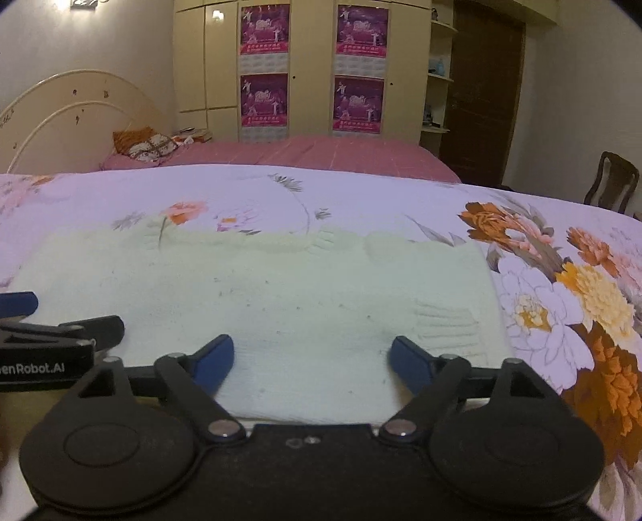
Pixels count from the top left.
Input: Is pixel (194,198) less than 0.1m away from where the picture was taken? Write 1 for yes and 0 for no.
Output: 0
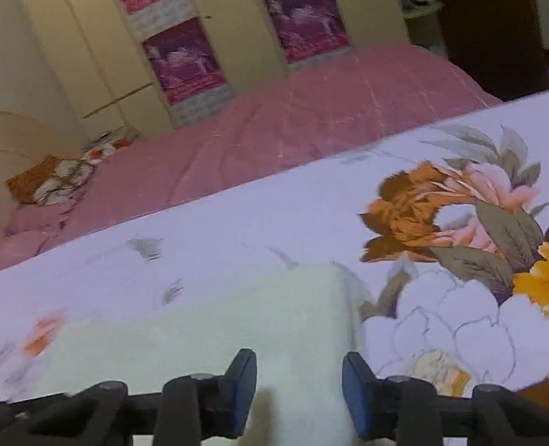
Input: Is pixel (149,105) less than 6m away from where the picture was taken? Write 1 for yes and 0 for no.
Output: 1
